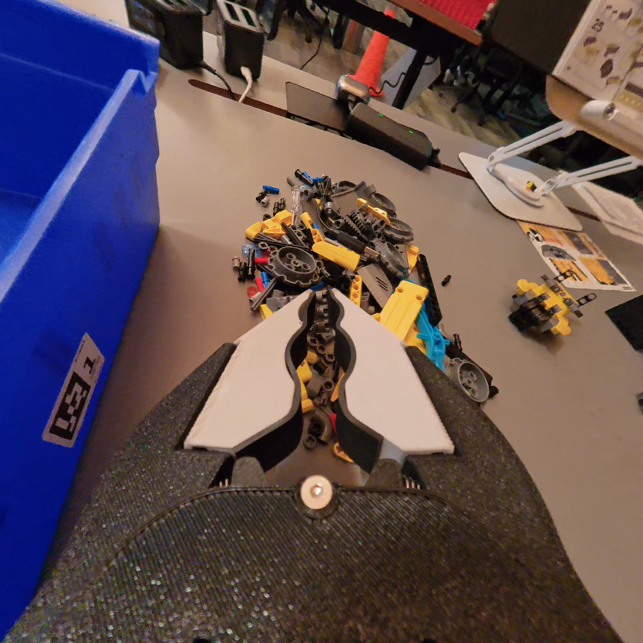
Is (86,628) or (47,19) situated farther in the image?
(47,19)

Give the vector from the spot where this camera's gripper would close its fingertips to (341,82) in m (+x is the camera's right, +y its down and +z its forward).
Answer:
(0.030, -0.356, 0.265)

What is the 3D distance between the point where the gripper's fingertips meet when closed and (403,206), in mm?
241

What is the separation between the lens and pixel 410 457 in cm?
6.2

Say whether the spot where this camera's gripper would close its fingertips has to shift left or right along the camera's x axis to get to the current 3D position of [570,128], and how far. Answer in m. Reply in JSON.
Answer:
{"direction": "right", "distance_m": 0.321}

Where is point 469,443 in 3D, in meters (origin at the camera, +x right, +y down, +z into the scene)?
(0.035, 0.029, 0.065)

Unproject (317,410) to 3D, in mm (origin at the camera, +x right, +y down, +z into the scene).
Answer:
(-2, 54, 162)

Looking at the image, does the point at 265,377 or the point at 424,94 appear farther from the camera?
the point at 424,94

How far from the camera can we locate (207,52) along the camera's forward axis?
365 mm

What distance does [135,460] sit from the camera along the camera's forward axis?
0.199 feet

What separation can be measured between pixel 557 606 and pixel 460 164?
564 millimetres

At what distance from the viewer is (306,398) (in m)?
0.165

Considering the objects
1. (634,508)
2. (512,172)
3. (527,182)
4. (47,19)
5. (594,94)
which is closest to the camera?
(47,19)

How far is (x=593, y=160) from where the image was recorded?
1.666 metres

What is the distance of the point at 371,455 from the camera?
0.069 m

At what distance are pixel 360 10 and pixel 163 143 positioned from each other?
5.086 ft

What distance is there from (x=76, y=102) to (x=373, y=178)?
0.287 meters

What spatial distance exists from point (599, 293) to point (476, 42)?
1.563 metres

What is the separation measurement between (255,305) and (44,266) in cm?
11.8

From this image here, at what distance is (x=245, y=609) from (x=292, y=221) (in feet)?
0.804

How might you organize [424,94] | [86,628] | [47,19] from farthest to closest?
[424,94] → [47,19] → [86,628]

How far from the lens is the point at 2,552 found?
0.249 ft

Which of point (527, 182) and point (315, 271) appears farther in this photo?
point (527, 182)

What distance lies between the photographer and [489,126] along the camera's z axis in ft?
11.280

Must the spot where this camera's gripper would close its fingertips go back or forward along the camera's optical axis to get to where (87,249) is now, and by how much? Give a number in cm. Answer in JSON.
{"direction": "back", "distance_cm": 5.9}

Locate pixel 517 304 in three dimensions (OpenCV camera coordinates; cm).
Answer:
(20.3, -1.8, 27.9)

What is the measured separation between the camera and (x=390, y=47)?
128.63 inches
